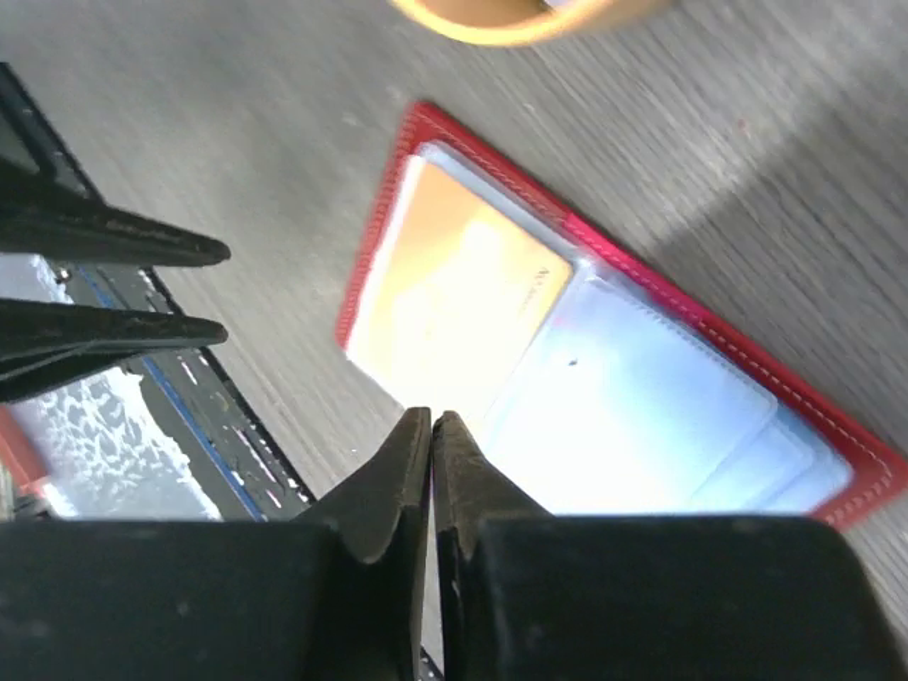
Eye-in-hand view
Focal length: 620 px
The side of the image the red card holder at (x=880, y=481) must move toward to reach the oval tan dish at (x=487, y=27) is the left.
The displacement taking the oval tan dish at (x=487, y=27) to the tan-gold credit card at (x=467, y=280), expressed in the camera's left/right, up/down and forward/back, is 0.0 cm to the left, 3.8 cm down and 7.4 cm forward.
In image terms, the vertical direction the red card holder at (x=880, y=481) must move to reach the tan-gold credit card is up.
